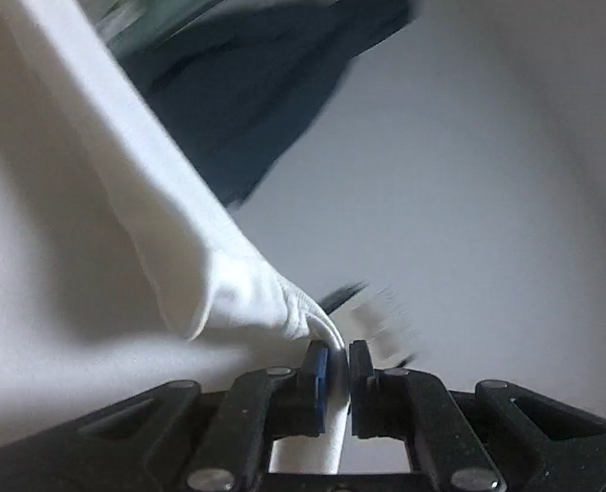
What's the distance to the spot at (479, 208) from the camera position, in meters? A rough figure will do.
It's roughly 1.71 m from the lens.
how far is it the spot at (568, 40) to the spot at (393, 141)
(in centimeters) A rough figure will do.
My estimate is 84 cm.
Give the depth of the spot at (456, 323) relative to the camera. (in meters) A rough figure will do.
I'd estimate 1.70 m.
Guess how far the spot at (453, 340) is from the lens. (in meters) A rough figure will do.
It's roughly 1.70 m from the lens.
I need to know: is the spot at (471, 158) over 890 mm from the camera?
yes
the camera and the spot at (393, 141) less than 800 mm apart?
no
